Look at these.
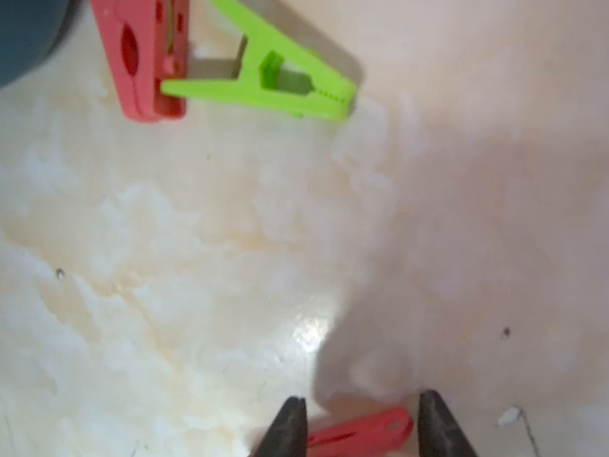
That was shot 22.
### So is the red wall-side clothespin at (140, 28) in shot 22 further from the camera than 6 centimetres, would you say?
yes

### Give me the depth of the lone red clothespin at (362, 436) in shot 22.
9.7 centimetres

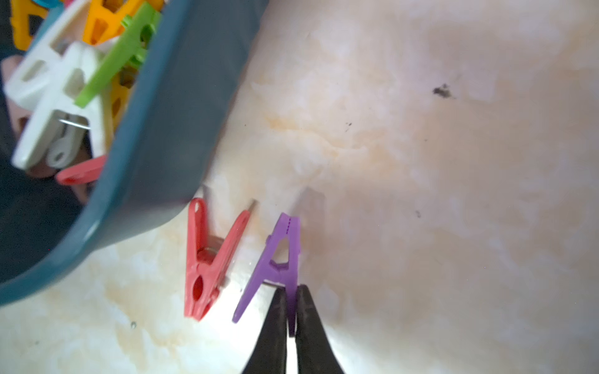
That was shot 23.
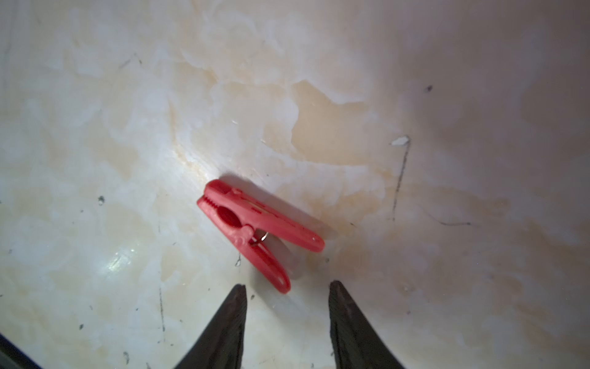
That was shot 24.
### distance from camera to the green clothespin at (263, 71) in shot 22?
9.0 centimetres

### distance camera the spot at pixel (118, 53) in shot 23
9.1 centimetres

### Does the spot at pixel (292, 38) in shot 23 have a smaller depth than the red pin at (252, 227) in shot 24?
no

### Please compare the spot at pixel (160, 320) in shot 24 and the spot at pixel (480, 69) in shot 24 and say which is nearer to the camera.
the spot at pixel (480, 69) in shot 24

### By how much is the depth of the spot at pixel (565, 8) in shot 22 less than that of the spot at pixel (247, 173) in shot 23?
4.7 centimetres

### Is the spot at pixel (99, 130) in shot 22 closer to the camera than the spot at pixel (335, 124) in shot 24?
no

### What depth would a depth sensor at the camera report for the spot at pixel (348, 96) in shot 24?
8.7 centimetres

